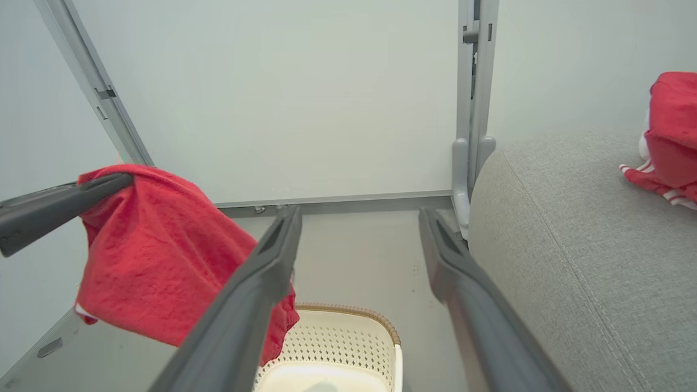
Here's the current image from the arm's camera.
### Say the depth of the spot at pixel (x=341, y=282). Report lengths in inches. Return JSON.
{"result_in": 29.0}

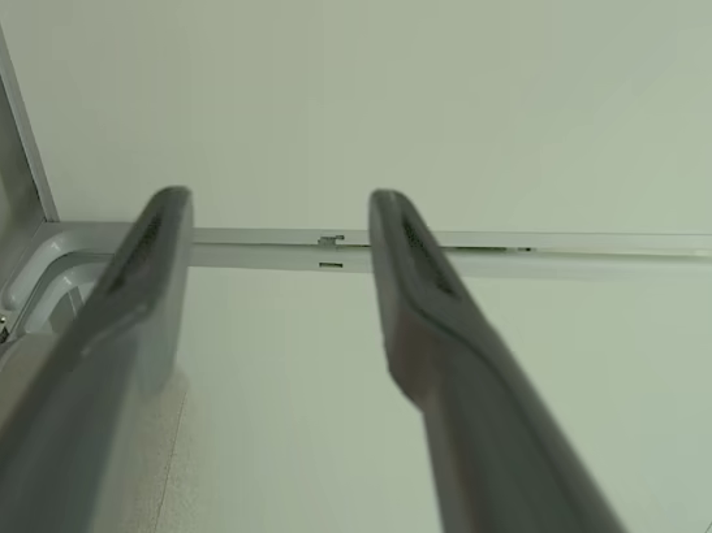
### Say the depth of the spot at pixel (x=165, y=46). Report lengths in inches. Return JSON.
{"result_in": 28.1}

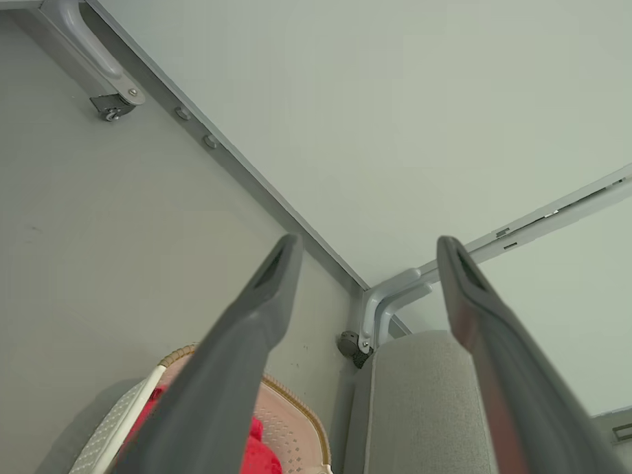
### Say the depth of the spot at pixel (x=385, y=404). Report lengths in inches. Return JSON.
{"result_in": 26.0}

